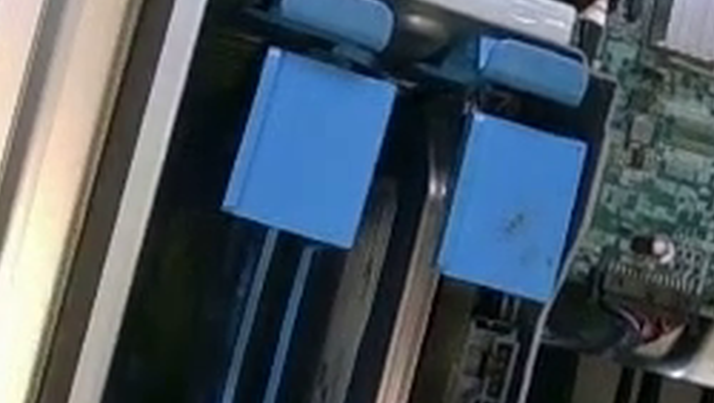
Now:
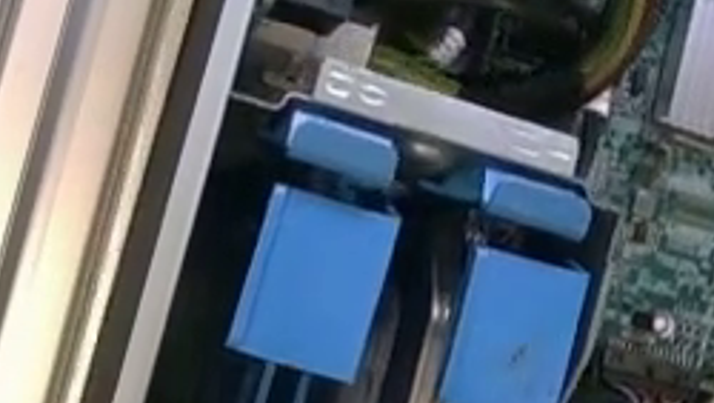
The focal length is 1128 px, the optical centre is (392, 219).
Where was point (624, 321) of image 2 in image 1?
[623, 246]
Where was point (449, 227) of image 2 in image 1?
[446, 109]
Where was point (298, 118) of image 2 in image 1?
out of view
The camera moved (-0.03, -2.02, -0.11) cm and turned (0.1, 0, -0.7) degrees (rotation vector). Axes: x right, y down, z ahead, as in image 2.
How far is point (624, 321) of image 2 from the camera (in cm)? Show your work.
Same point in image 1: (623, 246)
Lens distortion: small
Corrected for the turn = (623, 246) rotated by (-0.1, 0, 0.7) degrees = (623, 251)
Parallax in y = 251 - 321 = -70 px
Pixels from centre = 251 - 219 = 32 px
Depth = (focal length * move down - pixels from centre * move ahead) / parallax = (1128 * (-2.02) - 32 * (-0.11)) / (-70) = (-2278.56 - (-3.52)) / (-70) = -2275.04 / (-70) = 32.5 cm
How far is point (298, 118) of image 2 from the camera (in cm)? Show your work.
Same point in image 1: out of view, so can't triangulate
Estimated depth: about 17.0 cm
